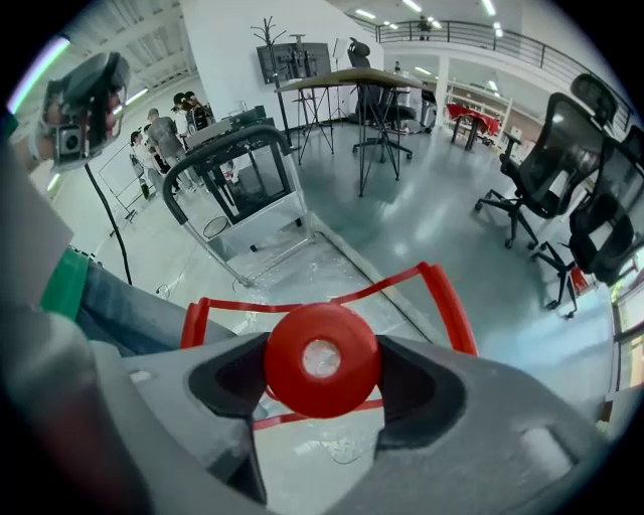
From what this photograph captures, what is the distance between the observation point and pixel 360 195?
997 mm

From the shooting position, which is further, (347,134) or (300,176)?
(347,134)

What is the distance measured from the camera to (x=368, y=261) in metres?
0.710

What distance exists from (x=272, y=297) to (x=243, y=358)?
2.488 feet

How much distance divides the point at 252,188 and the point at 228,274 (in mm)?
730

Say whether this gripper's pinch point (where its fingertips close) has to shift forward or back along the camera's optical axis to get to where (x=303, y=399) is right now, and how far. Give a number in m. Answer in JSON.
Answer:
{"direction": "back", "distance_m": 0.040}

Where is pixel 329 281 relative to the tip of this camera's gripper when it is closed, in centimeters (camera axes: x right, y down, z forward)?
(3.9, 4.9, 68.5)

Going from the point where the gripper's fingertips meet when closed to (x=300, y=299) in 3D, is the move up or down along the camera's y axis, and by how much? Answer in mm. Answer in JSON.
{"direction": "down", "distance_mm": 136}

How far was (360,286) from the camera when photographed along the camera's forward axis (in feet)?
2.488

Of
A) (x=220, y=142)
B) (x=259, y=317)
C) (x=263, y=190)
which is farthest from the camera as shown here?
(x=263, y=190)

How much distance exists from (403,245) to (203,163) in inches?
44.86

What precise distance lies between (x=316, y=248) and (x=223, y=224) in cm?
80.7

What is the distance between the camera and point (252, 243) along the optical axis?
0.690 meters

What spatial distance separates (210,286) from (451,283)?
5.221 ft

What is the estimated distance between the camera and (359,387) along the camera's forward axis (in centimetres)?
6.6

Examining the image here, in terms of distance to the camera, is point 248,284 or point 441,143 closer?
point 248,284

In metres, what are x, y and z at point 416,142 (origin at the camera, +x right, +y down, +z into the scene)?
(1.411, -1.821, 1.756)

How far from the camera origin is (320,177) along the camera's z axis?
1.216m

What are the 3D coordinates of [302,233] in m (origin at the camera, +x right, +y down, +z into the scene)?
(-0.177, -0.236, 1.267)

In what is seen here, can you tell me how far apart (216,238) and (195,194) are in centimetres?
276.0

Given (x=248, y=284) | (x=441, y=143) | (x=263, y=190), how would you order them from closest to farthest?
(x=248, y=284) → (x=263, y=190) → (x=441, y=143)

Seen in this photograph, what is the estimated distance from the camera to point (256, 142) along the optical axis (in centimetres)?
67.9

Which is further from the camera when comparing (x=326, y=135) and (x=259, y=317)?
(x=326, y=135)

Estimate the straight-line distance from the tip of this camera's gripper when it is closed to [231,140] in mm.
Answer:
649

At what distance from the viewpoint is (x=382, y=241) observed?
0.763m

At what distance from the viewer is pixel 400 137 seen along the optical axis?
189.9cm

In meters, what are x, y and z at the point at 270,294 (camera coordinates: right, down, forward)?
(-0.284, 0.174, 0.782)
